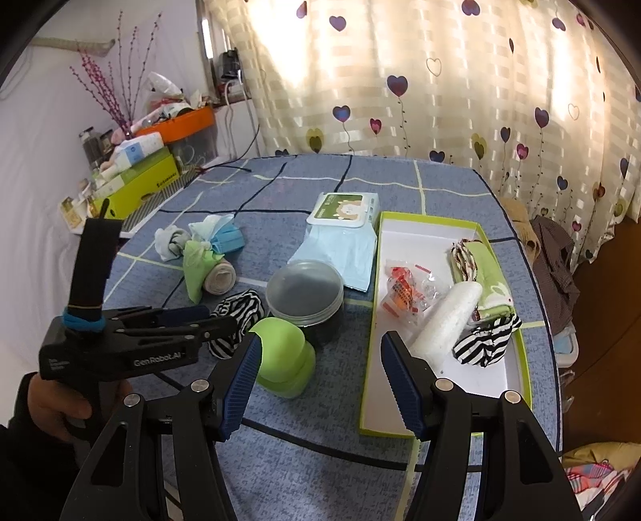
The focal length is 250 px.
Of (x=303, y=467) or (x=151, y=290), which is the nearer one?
(x=303, y=467)

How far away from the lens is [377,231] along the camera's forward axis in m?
0.300

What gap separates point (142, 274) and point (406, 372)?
435 mm

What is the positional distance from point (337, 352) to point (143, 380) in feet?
0.749

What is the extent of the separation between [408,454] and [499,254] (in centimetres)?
29.8

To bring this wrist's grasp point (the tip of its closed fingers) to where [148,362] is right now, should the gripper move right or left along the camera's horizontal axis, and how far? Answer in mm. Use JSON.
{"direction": "left", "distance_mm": 110}

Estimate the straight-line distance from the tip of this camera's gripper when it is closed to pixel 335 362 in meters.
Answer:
0.107

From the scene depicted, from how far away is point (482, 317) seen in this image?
0.201 metres

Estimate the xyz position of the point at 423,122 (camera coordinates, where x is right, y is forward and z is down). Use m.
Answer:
(0.283, 0.538, -0.410)

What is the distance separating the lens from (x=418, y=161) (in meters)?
0.557

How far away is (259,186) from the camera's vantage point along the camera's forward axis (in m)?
0.515

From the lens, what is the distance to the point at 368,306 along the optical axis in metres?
0.264

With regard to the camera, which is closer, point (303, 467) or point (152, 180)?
point (303, 467)

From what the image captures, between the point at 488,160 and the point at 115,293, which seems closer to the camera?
the point at 115,293

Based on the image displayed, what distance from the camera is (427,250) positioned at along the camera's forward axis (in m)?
0.316

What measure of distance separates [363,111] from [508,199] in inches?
18.46

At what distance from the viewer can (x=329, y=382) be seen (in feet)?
0.685

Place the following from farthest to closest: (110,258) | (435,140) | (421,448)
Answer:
1. (435,140)
2. (421,448)
3. (110,258)

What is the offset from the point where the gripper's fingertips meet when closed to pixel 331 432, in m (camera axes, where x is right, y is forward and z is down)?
(0.009, 0.045, 0.097)

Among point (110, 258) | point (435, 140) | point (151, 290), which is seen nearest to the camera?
point (110, 258)

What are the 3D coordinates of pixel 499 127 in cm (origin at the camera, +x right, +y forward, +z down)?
(47.3, 43.4, -38.3)

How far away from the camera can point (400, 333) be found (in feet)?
0.767

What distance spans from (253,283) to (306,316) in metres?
0.133

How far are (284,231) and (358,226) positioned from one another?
0.524ft

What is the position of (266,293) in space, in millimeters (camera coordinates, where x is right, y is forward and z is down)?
(-48, 218, 19)

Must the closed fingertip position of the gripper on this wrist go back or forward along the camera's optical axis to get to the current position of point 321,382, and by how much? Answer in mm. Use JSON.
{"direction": "forward", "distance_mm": 80}

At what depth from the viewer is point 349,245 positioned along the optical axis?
25.3cm
